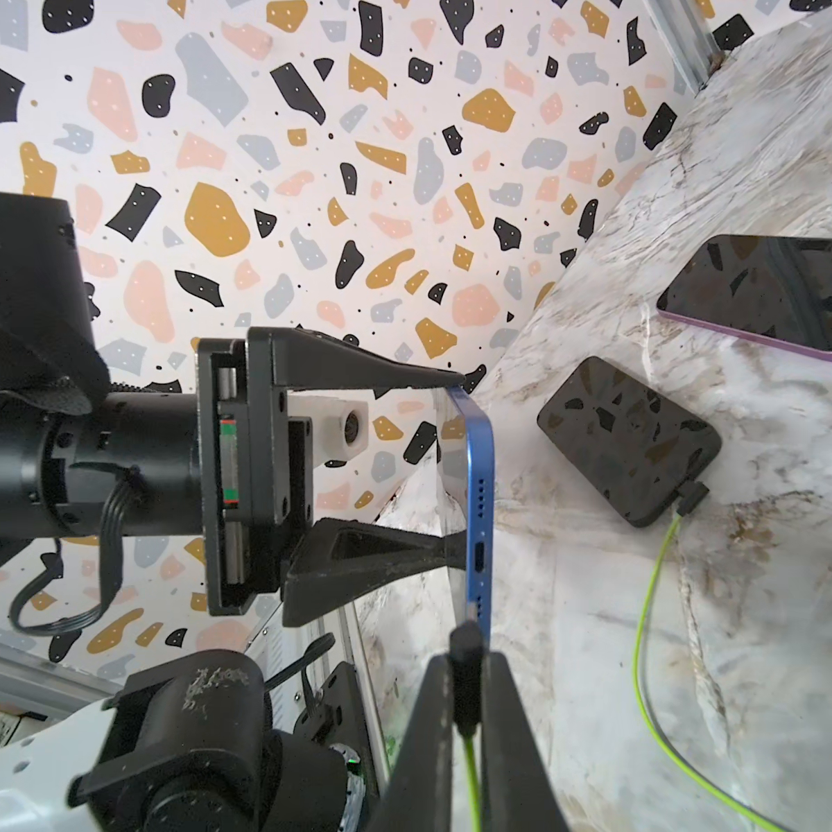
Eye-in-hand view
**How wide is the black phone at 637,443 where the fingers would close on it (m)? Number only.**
0.071

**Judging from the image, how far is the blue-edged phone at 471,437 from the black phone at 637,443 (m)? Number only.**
0.206

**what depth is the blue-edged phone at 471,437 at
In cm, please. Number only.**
12.6

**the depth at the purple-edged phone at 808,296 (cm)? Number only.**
27.0

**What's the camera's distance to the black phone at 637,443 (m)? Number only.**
0.300

